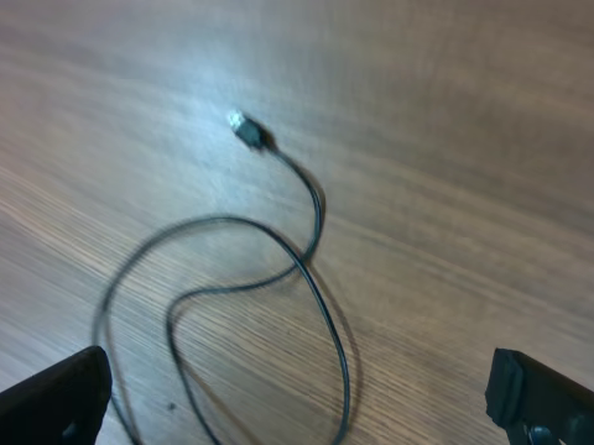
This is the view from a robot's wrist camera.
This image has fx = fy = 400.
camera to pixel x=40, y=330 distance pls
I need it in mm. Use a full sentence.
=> Along the camera's viewing axis, pixel x=40, y=330 is 299 millimetres out.
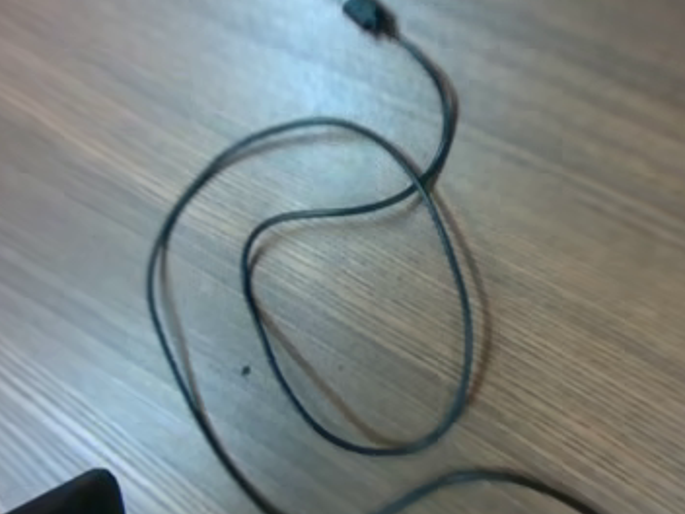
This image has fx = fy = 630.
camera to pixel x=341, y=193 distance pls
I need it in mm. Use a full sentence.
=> Along the camera's viewing axis, pixel x=341, y=193 is 312 millimetres out.
